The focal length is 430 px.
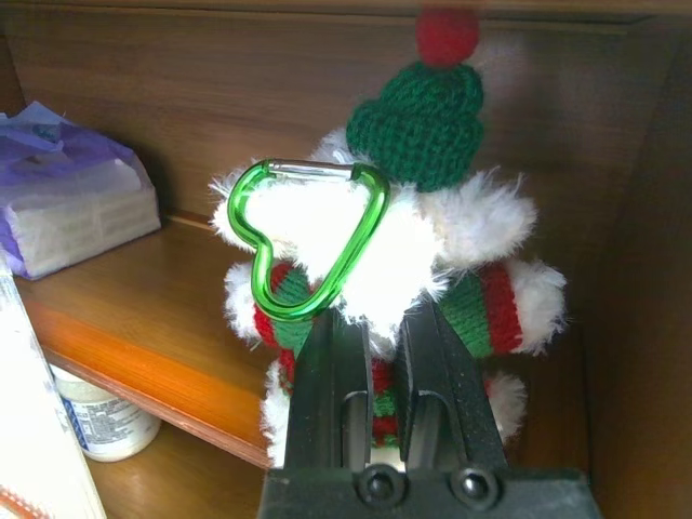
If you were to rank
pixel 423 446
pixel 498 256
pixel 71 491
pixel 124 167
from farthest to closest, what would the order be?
pixel 124 167, pixel 71 491, pixel 498 256, pixel 423 446

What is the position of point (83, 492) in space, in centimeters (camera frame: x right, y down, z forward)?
(-14.5, 13.2, 23.7)

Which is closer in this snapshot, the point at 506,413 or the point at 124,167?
the point at 506,413

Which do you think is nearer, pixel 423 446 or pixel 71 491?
pixel 423 446

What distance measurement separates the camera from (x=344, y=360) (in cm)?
7.7

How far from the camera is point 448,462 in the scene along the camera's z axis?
0.067 meters

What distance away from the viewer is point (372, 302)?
85mm

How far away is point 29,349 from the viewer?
20.0cm

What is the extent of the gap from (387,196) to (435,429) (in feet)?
0.152

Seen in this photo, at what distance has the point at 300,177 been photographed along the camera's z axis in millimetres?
96

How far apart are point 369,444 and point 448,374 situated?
0.060 ft

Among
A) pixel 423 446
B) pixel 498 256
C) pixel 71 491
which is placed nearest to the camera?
pixel 423 446

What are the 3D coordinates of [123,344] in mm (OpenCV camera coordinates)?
(-119, 47, 233)

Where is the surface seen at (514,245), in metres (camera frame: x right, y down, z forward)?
(0.041, -0.003, 0.101)

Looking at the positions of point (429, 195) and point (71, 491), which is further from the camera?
point (71, 491)

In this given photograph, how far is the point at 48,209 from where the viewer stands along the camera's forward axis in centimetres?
27.7

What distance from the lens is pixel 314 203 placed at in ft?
0.305

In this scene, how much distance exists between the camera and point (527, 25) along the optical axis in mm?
214

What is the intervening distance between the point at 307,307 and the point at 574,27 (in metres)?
0.210

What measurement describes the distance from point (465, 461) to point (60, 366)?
23.3cm

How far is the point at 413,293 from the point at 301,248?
26 mm

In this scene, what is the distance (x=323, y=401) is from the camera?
0.070 metres

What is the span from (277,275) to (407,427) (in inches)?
1.76
